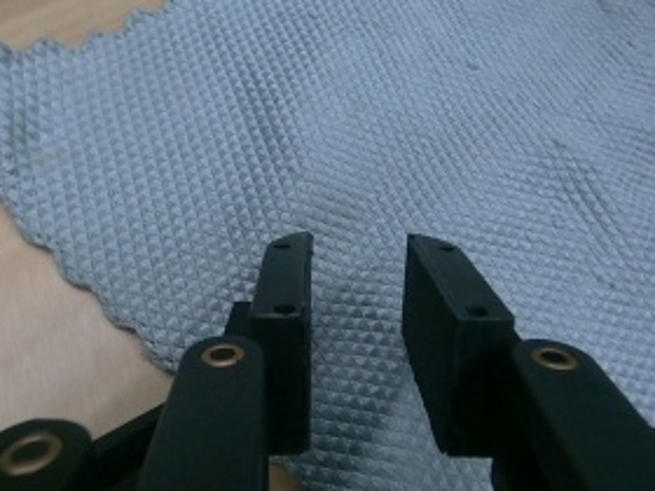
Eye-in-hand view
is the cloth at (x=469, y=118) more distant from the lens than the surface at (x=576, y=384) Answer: yep
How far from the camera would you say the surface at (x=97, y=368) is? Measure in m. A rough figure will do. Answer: Depth: 0.10 m.
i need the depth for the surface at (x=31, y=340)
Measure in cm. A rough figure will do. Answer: Maybe 10 cm.
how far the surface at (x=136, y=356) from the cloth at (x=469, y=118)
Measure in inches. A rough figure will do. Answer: Roughly 4 in in a straight line.
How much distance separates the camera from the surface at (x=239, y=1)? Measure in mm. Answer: The surface at (x=239, y=1) sits about 149 mm away.
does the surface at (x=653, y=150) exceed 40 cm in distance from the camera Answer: nope
